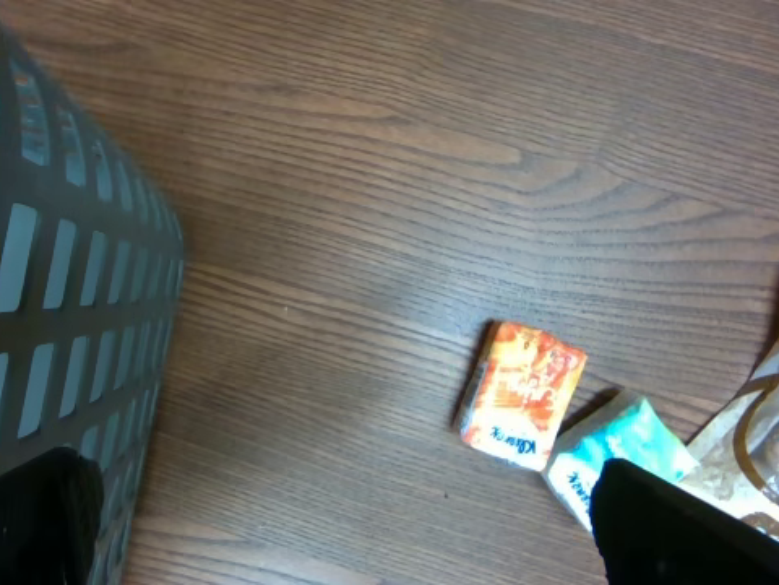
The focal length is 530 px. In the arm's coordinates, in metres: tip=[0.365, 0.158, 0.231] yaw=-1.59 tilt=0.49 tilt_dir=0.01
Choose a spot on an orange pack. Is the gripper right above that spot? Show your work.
Orange pack: at (531, 366)
Where the gripper would land: (347, 360)
Error right in the image: about 0.107 m
Error up in the image: about 0.000 m
Image right, in the arm's axes = (cos(yaw), sin(yaw)) = (cos(-1.59), sin(-1.59)) = (-0.019, -1.000)
Image up, in the arm's axes = (-sin(yaw), cos(yaw)) = (1.000, -0.019)
Move = error right * image right + error up * image up = 0.107 * (-0.019, -1.000) + 0.000 * (1.000, -0.019) = (-0.002, -0.107) m
Goal = tip + move = (0.365, 0.158) + (-0.002, -0.107) = (0.363, 0.051) m
Length of the move = sqrt((-0.002)^2 + (-0.107)^2) = 0.107 m
Lined up (within 0.02 m)? 0.107 >= 0.02, so no
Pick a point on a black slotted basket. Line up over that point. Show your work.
Black slotted basket: at (2, 244)
Where the gripper would land: (347, 360)
Error right in the image: about -0.077 m
Error up in the image: about 0.045 m
Image right, in the arm's axes = (cos(yaw), sin(yaw)) = (cos(-1.59), sin(-1.59)) = (-0.019, -1.000)
Image up, in the arm's axes = (-sin(yaw), cos(yaw)) = (1.000, -0.019)
Move = error right * image right + error up * image up = -0.077 * (-0.019, -1.000) + 0.045 * (1.000, -0.019) = (0.046, 0.076) m
Goal = tip + move = (0.365, 0.158) + (0.046, 0.076) = (0.411, 0.234) m
Length of the move = sqrt(0.046^2 + 0.076^2) = 0.089 m
Already lined up (within 0.02 m)? 0.089 >= 0.02, so no
